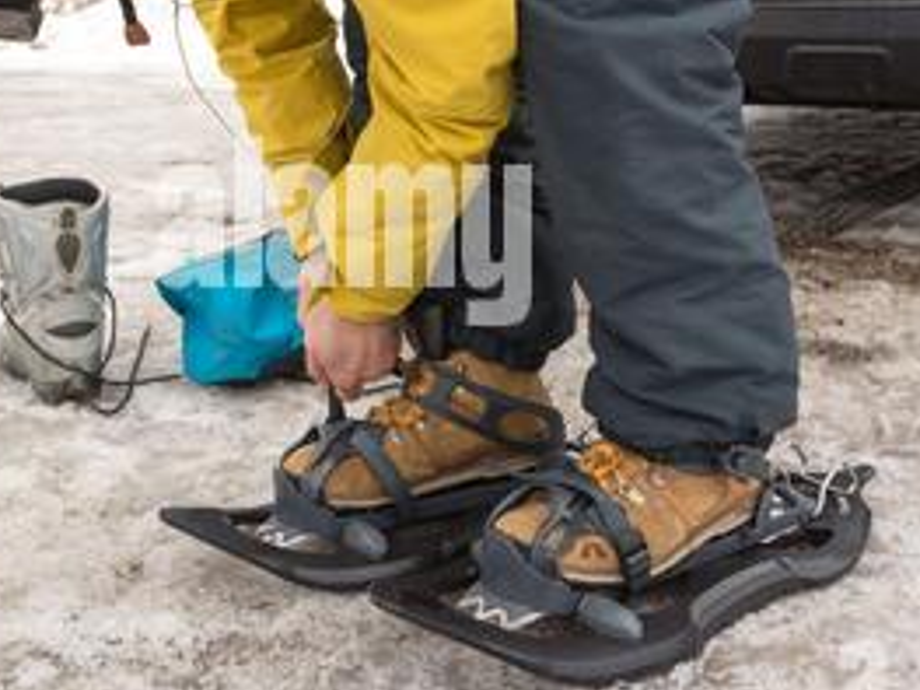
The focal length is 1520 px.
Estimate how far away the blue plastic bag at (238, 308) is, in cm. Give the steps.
Opposite edges: (243, 241), (242, 385)
Real size ≈ 23.7 cm
Size in pixels = √((243 - 242)² + (385 - 241)²) = 144 px
Distance from the camera = focal length × real size / size in pixels = 1520 × 23.7 / 144 = 250.2 cm
